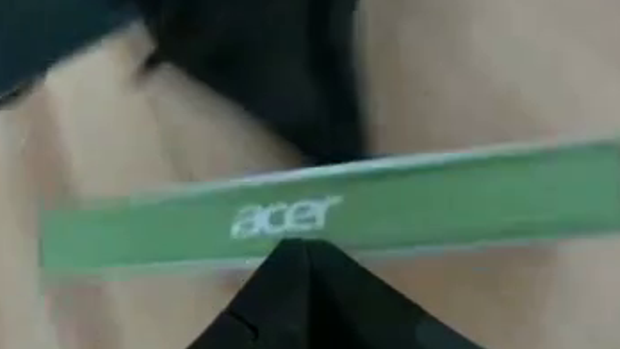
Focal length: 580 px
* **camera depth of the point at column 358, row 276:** 9 centimetres
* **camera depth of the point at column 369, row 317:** 7 centimetres
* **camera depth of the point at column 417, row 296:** 17 centimetres
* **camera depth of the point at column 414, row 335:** 7 centimetres
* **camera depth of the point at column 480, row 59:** 20 centimetres
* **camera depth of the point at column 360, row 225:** 10 centimetres
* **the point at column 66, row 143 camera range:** 23 centimetres
